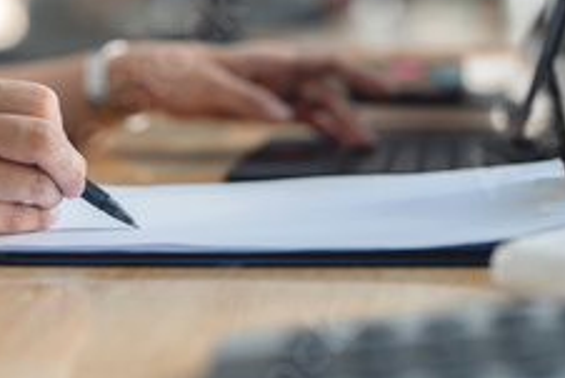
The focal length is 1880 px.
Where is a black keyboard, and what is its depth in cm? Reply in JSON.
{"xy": [386, 156], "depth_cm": 97.9}
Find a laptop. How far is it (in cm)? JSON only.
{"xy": [518, 111], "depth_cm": 98.3}
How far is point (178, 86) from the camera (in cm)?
109.8
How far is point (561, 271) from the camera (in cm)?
64.4
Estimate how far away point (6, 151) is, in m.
0.745
